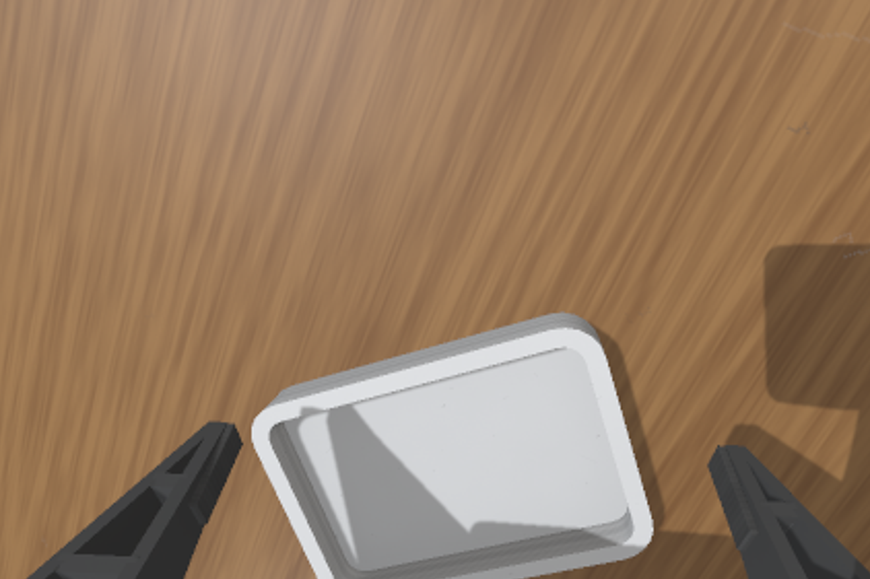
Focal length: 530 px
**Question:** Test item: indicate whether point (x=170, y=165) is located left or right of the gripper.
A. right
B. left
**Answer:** B.

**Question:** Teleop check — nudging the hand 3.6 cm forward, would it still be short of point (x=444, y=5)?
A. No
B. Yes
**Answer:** B.

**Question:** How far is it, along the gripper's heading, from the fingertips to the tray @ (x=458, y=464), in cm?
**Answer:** 1.6 cm

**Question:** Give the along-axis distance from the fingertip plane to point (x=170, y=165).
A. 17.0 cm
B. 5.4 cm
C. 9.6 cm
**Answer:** B.

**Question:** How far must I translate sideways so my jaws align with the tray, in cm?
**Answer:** 0.5 cm left

